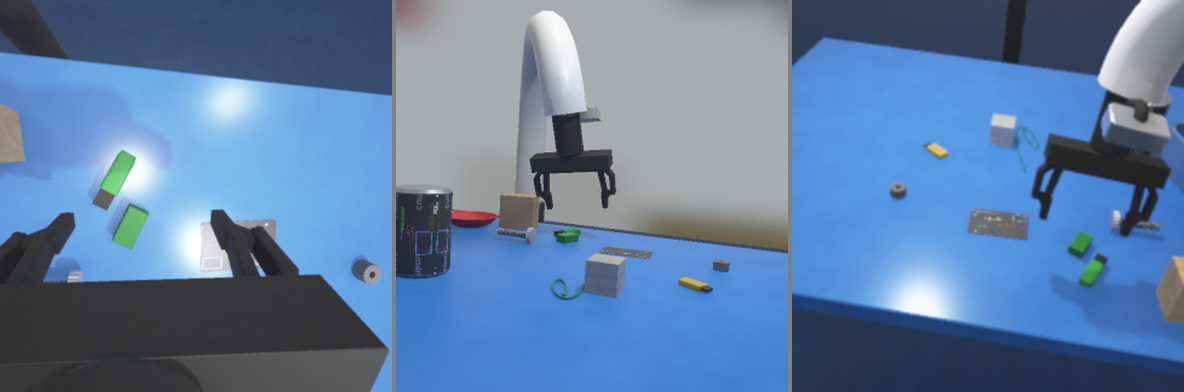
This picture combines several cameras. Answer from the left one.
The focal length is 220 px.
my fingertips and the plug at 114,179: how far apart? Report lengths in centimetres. 5.8cm
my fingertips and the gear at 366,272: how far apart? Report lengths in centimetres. 27.2cm
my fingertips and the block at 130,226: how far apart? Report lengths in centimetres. 5.2cm
